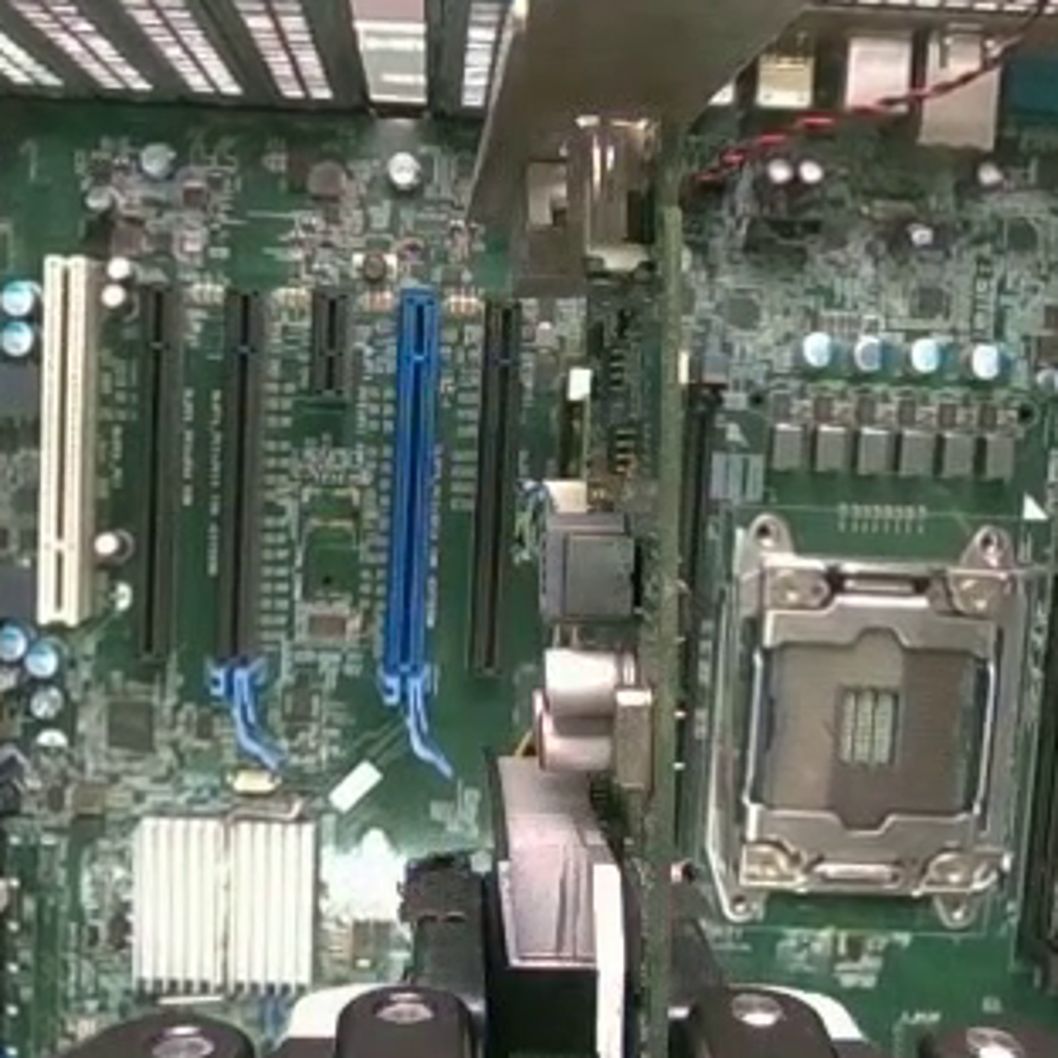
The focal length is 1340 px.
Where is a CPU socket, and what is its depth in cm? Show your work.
Pixel: (866, 676)
Edges: (854, 894), (874, 562)
Span in the image = √((874 - 854)² + (894 - 562)²) = 333 px
Physical span ≈ 8.3 cm
Distance from the camera = focal length × physical span / span in the image = 1340 × 8.3 / 333 = 33.4 cm
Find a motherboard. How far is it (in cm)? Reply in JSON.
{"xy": [300, 496], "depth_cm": 32.4}
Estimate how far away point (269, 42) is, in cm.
25.6
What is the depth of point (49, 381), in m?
0.31
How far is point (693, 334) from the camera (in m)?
0.32
